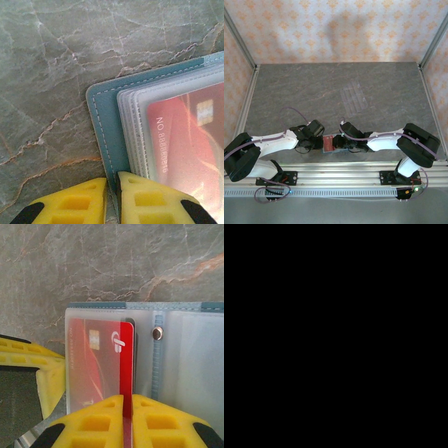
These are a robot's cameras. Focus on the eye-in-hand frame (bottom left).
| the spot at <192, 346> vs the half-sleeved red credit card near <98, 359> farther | the half-sleeved red credit card near <98, 359> |
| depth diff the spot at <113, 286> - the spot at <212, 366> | 46 mm |
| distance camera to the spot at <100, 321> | 101 mm |
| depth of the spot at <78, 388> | 120 mm |
